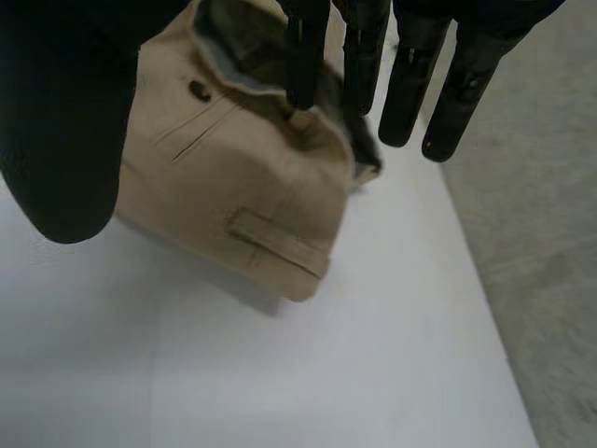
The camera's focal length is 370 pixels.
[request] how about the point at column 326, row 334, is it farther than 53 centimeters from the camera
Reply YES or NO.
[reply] NO
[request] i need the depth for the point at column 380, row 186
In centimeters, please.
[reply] Approximately 43.3 centimeters
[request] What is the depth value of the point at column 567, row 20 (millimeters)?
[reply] Approximately 617 millimeters
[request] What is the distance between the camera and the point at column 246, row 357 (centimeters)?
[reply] Approximately 19.7 centimeters
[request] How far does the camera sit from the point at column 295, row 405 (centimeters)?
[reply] Approximately 20.8 centimeters
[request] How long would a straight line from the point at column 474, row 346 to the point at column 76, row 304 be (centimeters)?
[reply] Approximately 45.4 centimeters
